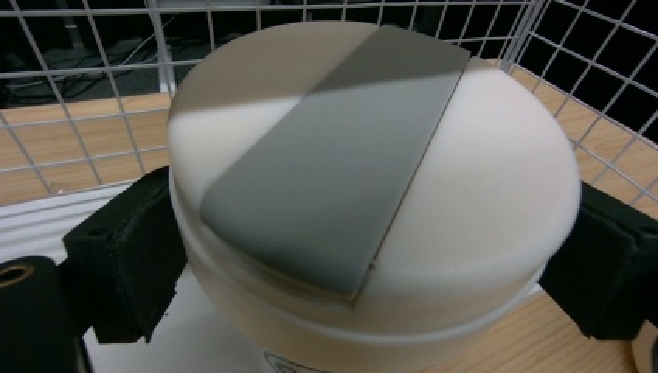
From the lens, the white jar at (x=373, y=179) is about 2.2 inches away.
The camera is separated from the spot at (x=619, y=246) by 2.4 inches.
The spot at (x=584, y=341) has a depth from the camera of 7.1 inches.
The depth at the spot at (x=526, y=306) is 7.5 inches.
Seen from the camera, the spot at (x=41, y=244) lies at a depth of 6.7 inches.
The photo places the spot at (x=382, y=139) at a depth of 2.4 inches.
The camera is separated from the spot at (x=160, y=118) by 10.7 inches.
